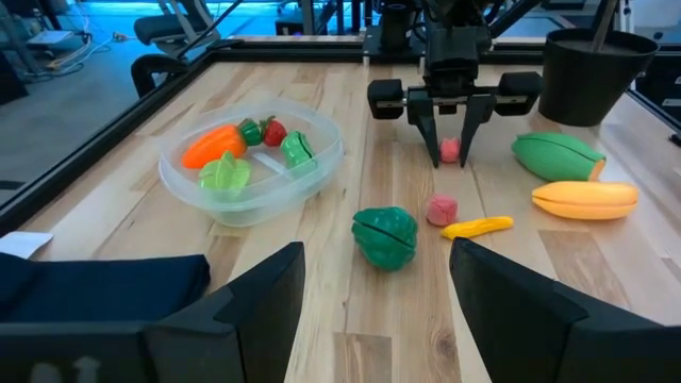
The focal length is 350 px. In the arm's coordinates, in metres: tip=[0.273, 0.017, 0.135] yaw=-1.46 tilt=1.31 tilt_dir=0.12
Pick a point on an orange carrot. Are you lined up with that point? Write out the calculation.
Orange carrot: pixel (213, 144)
Going straight down, the gripper lands: below the image
Offset right in the image ≈ -0.154 m
Offset up in the image ≈ 0.257 m
Image right, in the arm's axes = (cos(yaw), sin(yaw)) = (cos(-1.46), sin(-1.46)) = (0.111, -0.994)
Image up, in the arm's axes = (-sin(yaw), cos(yaw)) = (0.994, 0.111)
Move = offset right * image right + offset up * image up = -0.154 * (0.111, -0.994) + 0.257 * (0.994, 0.111) = (0.238, 0.182) m
Target = tip + move = (0.273, 0.017) + (0.238, 0.182) = (0.511, 0.199) m
Length of the move = sqrt(0.238^2 + 0.182^2) = 0.300 m
Lined up (within 0.02 m)? 0.300 >= 0.02, so no
